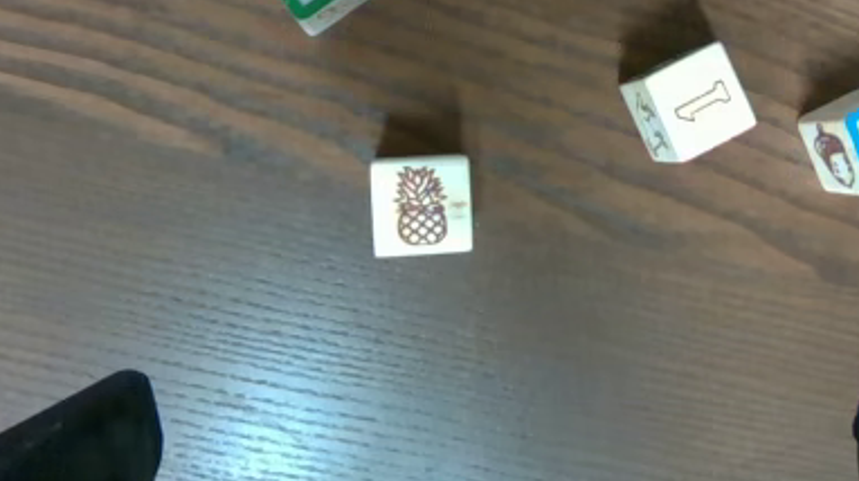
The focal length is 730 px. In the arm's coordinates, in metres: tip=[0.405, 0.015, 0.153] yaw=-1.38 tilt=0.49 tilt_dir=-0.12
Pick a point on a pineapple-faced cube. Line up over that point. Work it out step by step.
Pineapple-faced cube: at (419, 183)
Where the gripper would land: (423, 261)
Offset right in the picture ~ -0.003 m
Offset up in the picture ~ 0.028 m
Picture right, in the arm's axes = (cos(yaw), sin(yaw)) = (cos(-1.38), sin(-1.38)) = (0.190, -0.982)
Picture up, in the arm's axes = (-sin(yaw), cos(yaw)) = (0.982, 0.190)
Move = offset right * picture right + offset up * picture up = -0.003 * (0.190, -0.982) + 0.028 * (0.982, 0.190) = (0.027, 0.008) m
Goal = tip + move = (0.405, 0.015) + (0.027, 0.008) = (0.432, 0.023) m
Length of the move = sqrt(0.027**2 + 0.008**2) = 0.028 m
Lined up before the move (within 0.02 m)? 0.028 >= 0.02, so no
